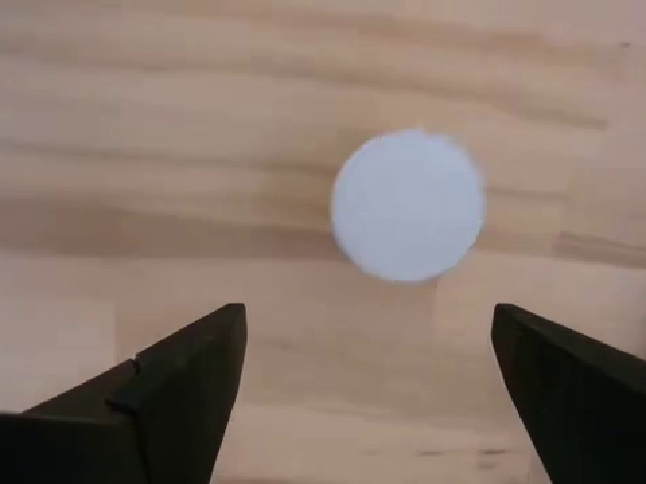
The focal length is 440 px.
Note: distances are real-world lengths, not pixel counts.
The distance of point <221, 136> from point <588, 178> is about 6.4 inches.
Along the camera's viewing axis, the orange bottle near <408, 205> is 5.1 inches out.
The estimated depth of point <361, 280> from the camera is 8.1 inches.
Point <62, 164> has a depth from the camera of 7.9 inches.
